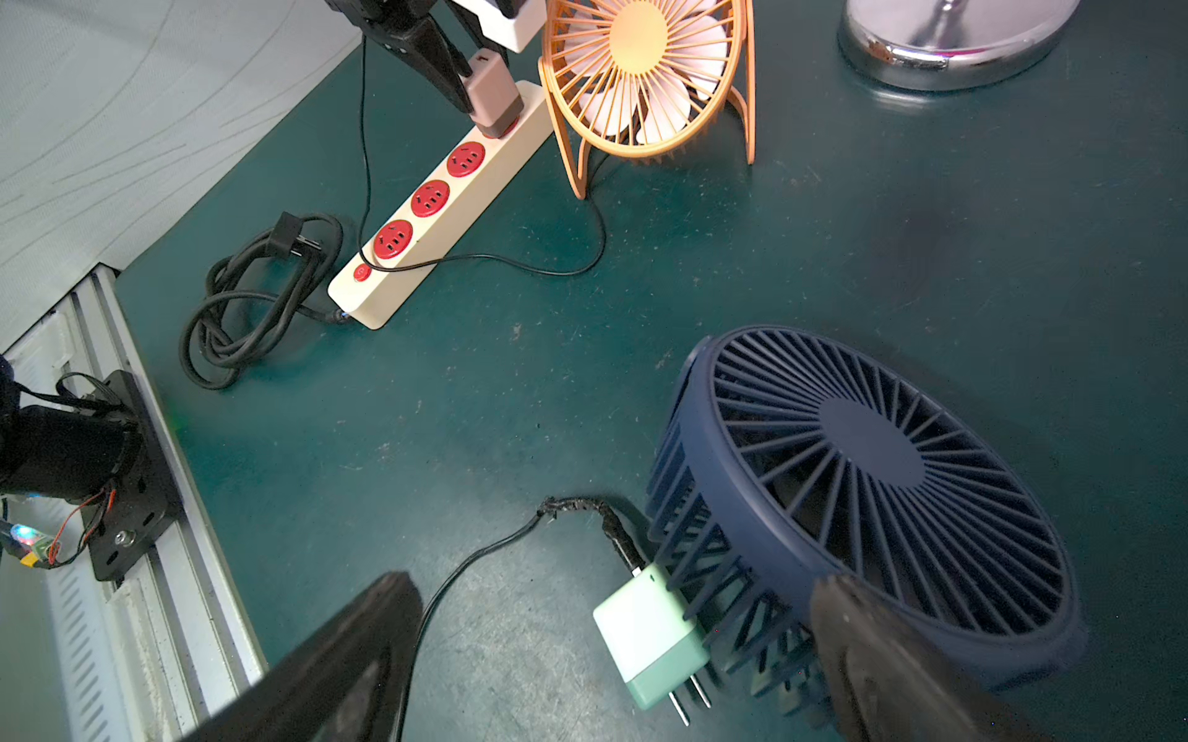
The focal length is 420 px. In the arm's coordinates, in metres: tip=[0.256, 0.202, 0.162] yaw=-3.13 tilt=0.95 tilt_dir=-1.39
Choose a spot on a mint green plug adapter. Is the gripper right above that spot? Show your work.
Mint green plug adapter: pixel (649, 635)
Spot straight below the gripper: (668, 594)
Offset right in the image ≈ -0.010 m
Offset up in the image ≈ -0.017 m
Image right, in the arm's axes = (cos(yaw), sin(yaw)) = (cos(-3.13), sin(-3.13)) = (-1.000, -0.012)
Image up, in the arm's axes = (-sin(yaw), cos(yaw)) = (0.012, -1.000)
Move = offset right × image right + offset up × image up = -0.010 × (-1.000, -0.012) + (-0.017) × (0.012, -1.000) = (0.010, 0.017) m
New position = tip + move = (0.256, 0.202) + (0.010, 0.017) = (0.266, 0.219) m
Length of the move = √(0.010² + 0.017²) = 0.01972 m
Lined up (within 0.02 m)? 0.01972 < 0.02, so yes
